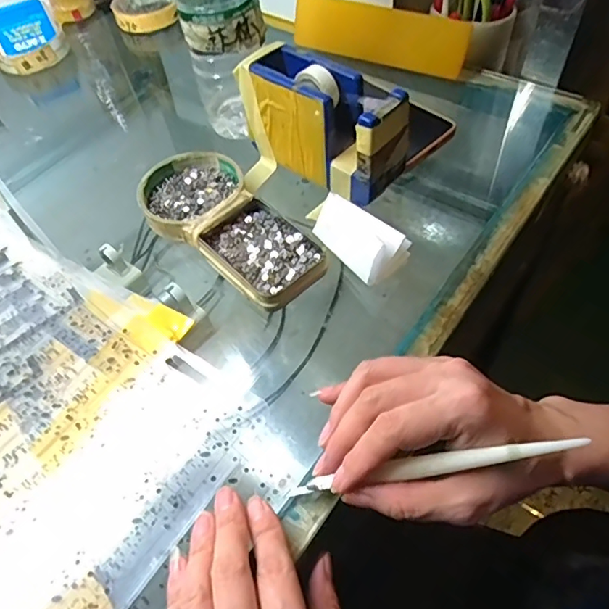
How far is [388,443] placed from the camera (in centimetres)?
24.3

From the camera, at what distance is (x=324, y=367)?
0.517m

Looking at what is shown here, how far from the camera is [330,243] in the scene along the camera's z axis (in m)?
0.376

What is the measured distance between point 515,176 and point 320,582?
0.482 m

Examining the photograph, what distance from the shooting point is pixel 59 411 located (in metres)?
0.311

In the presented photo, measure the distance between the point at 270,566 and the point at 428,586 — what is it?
245mm

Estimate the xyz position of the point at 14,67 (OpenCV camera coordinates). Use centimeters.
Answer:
(-32.5, -26.6, 57.5)

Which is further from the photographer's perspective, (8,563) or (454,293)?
(454,293)

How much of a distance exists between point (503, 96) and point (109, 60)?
1.752ft

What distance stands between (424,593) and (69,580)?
11.37 inches

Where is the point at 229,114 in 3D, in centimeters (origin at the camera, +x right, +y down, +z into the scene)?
(-7.0, -17.8, 48.0)

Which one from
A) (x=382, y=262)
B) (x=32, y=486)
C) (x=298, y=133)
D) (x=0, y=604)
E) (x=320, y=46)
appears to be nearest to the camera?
(x=0, y=604)

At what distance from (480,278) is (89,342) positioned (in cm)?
27.1

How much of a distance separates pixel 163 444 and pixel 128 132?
0.653 meters

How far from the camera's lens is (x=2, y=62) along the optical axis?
577mm

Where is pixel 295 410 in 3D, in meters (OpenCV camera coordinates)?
(-0.009, 0.103, 0.496)

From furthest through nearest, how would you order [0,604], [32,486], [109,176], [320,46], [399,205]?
[109,176]
[399,205]
[320,46]
[32,486]
[0,604]

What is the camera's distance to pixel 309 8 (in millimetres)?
542

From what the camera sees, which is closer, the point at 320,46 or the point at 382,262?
the point at 382,262

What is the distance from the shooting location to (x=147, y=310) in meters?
0.354

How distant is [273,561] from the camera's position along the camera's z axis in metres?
0.239

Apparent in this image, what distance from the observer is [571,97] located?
1.552 feet
